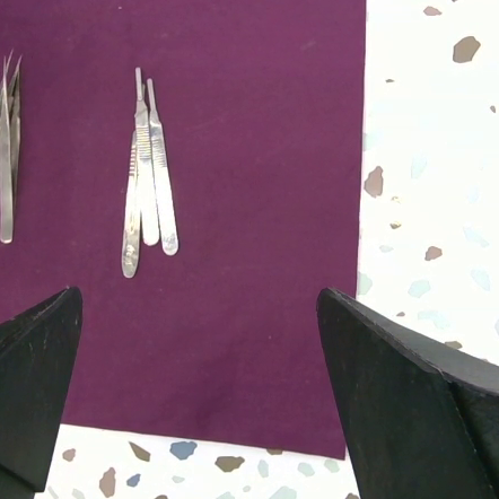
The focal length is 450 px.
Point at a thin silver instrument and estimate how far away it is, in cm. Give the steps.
Position in the image: (163, 185)
Edges: (148, 79), (171, 254)
Size in the image = √((171 − 148)² + (254 − 79)²) = 177 px
True size ≈ 12.3 cm
Distance = focal length × true size ÷ size in the image = 450 × 12.3 ÷ 177 = 31.3 cm
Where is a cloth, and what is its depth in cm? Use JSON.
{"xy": [200, 349], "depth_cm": 29.5}
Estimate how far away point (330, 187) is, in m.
0.286
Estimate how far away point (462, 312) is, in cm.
26.9
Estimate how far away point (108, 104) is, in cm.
31.5
